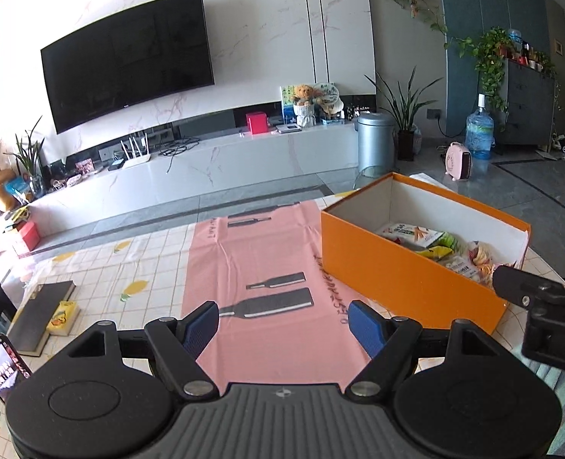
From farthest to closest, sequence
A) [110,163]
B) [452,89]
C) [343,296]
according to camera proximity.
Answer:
1. [452,89]
2. [110,163]
3. [343,296]

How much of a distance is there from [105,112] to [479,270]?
6.842 feet

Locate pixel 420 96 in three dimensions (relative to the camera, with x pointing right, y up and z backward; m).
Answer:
(1.161, 1.131, -1.996)

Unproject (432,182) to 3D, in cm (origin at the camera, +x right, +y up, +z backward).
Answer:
(44.0, 14.1, -73.9)

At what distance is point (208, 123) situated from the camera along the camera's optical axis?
1.896 m

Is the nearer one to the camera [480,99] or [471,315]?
[471,315]

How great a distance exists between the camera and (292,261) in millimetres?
506

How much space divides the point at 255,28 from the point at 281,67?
1.124 ft

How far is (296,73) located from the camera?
177.4cm

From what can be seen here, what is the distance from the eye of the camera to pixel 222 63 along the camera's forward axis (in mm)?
1631

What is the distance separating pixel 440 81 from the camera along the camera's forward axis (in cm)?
195.9

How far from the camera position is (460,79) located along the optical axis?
1937 millimetres

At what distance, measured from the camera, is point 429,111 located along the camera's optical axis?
210.8cm

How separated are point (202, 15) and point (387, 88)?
1450mm

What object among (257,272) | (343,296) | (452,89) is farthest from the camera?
(452,89)

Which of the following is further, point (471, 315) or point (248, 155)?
point (248, 155)

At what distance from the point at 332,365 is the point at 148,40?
1945 mm

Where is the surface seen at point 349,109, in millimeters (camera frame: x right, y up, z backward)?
(498, 894, -1931)

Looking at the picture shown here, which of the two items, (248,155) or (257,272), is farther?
(248,155)

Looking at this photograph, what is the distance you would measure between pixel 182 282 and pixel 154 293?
5.8 centimetres

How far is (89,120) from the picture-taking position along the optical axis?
152.0 centimetres

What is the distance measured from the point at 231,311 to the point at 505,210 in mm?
1664

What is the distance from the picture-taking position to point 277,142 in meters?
1.767
